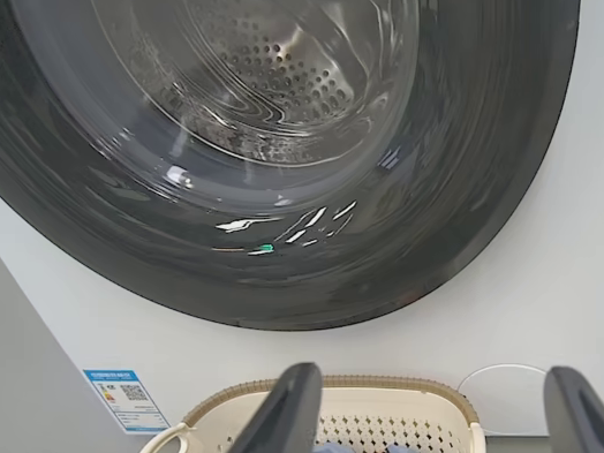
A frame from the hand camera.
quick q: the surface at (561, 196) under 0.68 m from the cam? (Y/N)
Y.
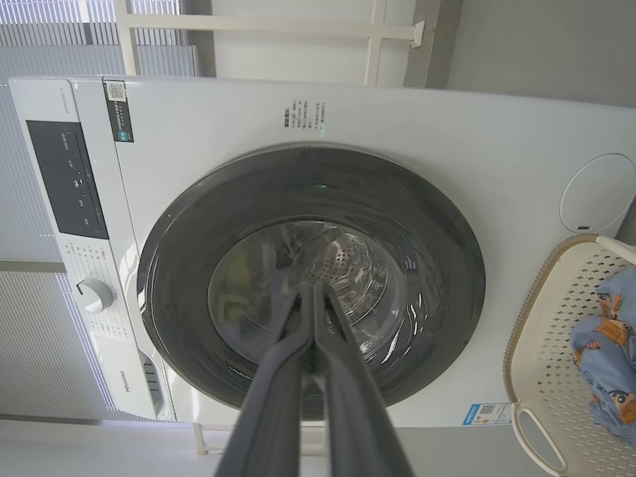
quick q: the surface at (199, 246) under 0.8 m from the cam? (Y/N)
Y.
